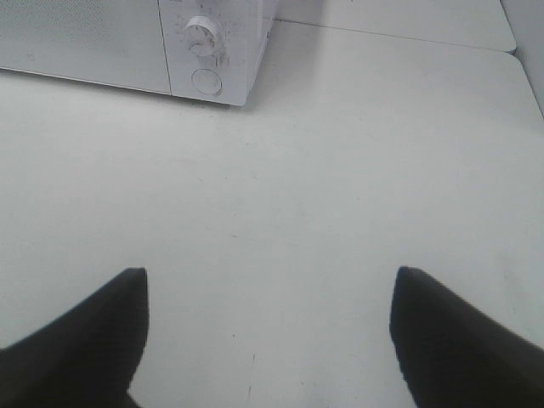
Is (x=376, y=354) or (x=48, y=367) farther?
(x=376, y=354)

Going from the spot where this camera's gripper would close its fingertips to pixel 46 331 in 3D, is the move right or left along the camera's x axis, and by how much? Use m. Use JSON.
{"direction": "left", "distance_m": 0.043}

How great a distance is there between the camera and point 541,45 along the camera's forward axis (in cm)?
62.1

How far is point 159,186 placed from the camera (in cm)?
45.7

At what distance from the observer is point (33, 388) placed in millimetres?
64

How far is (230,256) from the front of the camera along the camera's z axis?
1.341ft

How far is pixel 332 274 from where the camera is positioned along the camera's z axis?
1.321 feet

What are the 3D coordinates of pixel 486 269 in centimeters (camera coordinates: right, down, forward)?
(20.9, 8.1, 41.8)

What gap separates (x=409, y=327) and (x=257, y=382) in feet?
0.860

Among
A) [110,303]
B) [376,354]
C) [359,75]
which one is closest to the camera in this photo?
[110,303]

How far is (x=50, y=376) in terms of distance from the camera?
0.224 feet

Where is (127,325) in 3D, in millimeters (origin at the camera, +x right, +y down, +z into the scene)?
(-34, 33, 101)

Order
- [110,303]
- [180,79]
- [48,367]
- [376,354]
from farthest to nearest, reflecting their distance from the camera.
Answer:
1. [180,79]
2. [376,354]
3. [110,303]
4. [48,367]

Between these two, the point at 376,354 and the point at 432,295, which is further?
the point at 376,354

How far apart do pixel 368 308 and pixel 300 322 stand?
6.4cm

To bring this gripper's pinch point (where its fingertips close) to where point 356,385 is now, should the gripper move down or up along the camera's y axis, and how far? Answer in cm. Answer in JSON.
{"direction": "down", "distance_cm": 12.7}

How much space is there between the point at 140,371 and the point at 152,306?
2.12 inches

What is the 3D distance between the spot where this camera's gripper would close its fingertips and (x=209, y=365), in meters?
0.255

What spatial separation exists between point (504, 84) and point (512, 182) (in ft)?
0.652

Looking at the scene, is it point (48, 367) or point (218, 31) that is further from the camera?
point (218, 31)

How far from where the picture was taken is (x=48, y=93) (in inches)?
21.32

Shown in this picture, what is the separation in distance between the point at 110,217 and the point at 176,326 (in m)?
0.137

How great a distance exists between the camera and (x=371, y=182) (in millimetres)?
481

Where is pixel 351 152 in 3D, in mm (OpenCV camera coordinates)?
(95, -42, 510)

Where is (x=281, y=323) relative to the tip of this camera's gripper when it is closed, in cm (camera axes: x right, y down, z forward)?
(0.8, 8.7, 24.9)

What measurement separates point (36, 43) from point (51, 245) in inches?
9.86

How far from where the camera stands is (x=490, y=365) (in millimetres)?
74
